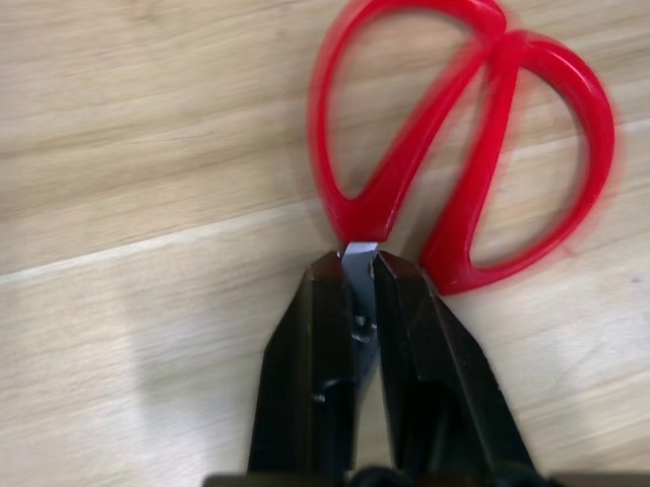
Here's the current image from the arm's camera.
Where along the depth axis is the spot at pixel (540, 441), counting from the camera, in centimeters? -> about 11 centimeters
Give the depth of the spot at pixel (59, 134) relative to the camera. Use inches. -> about 4 inches
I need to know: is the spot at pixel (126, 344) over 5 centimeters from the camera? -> yes
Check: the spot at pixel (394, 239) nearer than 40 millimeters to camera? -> no
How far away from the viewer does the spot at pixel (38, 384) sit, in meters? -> about 0.10 meters
